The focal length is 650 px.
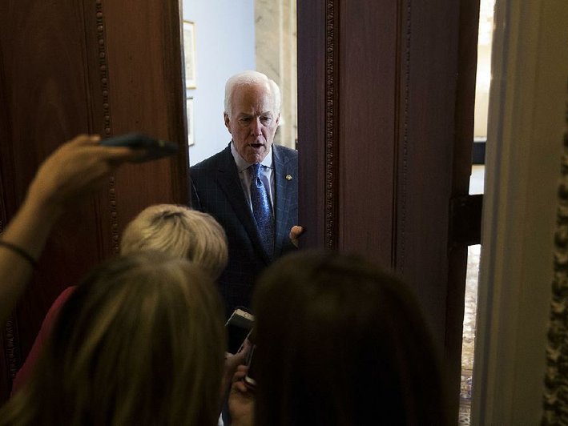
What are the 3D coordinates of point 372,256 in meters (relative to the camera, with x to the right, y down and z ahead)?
(0.22, 0.11, 1.63)

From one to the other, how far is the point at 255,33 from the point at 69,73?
3.17 meters

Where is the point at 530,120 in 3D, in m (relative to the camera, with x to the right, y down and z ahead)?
(0.31, -0.12, 0.82)

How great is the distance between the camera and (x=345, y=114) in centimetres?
158

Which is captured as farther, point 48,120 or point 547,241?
point 48,120

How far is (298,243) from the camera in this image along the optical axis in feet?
6.56

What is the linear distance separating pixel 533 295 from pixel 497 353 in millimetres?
109

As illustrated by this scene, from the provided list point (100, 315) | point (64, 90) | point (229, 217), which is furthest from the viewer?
point (229, 217)

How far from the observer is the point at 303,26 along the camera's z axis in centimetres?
164

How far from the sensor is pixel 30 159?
4.77 ft

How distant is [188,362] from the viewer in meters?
0.68

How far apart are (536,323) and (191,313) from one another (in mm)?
472

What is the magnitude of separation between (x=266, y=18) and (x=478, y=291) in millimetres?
3701

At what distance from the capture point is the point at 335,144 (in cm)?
162

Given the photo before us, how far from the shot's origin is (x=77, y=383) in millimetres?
671

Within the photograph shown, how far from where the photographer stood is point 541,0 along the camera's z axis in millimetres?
779

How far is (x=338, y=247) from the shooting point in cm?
169

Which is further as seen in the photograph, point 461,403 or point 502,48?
point 461,403

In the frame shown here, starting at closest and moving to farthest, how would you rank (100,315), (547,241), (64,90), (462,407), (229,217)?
(100,315)
(547,241)
(64,90)
(229,217)
(462,407)

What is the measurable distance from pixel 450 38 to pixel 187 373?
3.29 feet

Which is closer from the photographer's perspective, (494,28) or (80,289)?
(80,289)

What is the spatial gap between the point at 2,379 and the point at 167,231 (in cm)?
75

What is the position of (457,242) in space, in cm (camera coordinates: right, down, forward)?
(39, 7, 147)
